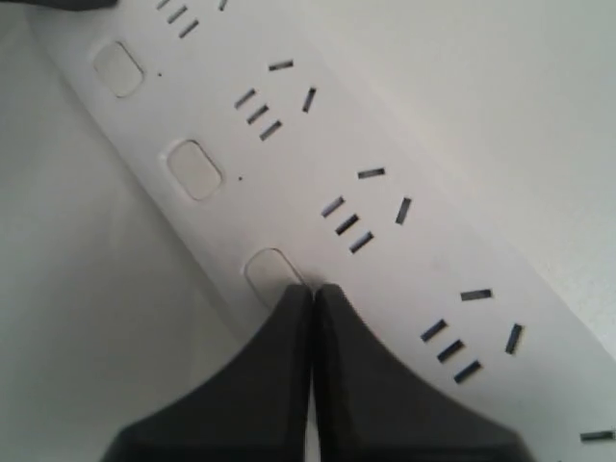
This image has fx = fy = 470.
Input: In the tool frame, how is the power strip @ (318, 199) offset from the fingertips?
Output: Right: 2mm, then up: 31mm, then forward: 22mm.
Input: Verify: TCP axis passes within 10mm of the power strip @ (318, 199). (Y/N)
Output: N.
